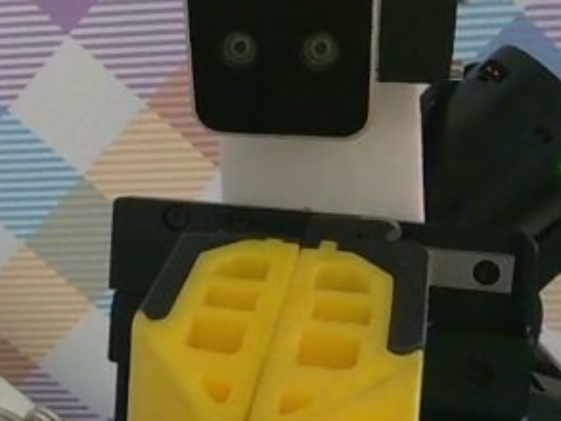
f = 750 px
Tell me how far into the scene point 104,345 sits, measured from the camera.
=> Approximately 0.706 meters.
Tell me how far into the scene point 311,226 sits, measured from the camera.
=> Approximately 0.174 meters.
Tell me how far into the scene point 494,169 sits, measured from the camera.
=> Approximately 0.240 meters.
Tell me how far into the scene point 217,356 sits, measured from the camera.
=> Approximately 0.123 meters.
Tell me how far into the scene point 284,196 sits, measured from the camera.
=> Approximately 0.191 meters.
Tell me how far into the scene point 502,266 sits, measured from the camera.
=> Approximately 0.185 meters.
